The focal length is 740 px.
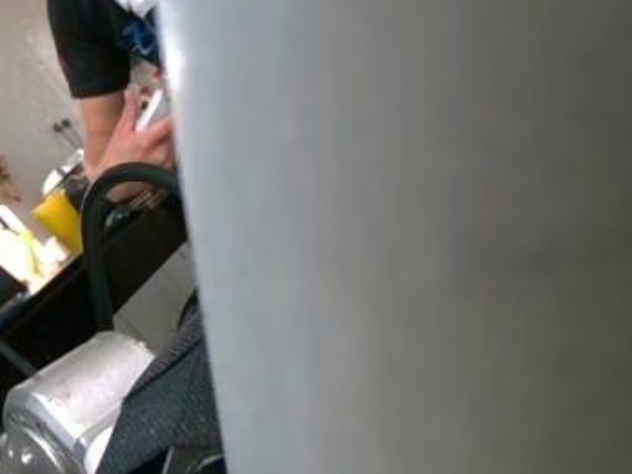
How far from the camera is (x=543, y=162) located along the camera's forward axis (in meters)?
0.042

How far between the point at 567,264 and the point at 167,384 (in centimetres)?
4.8

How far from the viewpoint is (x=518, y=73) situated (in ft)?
0.132

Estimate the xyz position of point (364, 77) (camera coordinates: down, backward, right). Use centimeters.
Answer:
(-1.0, -4.4, 0.3)

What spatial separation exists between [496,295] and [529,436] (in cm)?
1.3

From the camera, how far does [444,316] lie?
0.162ft

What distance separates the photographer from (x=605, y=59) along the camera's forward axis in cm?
3.9

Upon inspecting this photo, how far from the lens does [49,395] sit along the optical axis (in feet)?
0.980

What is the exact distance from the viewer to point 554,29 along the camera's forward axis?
3.9 centimetres

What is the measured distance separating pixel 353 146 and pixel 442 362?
1.7cm

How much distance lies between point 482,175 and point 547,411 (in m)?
0.018

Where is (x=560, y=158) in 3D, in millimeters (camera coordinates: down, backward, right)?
(-5, -42, 14)

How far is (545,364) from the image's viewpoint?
0.159ft

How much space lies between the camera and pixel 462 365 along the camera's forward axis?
0.169 feet

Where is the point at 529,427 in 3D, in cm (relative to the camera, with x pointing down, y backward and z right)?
(1.3, -5.2, 1.5)

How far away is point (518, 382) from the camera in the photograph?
50 millimetres

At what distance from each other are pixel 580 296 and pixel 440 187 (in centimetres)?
1.1
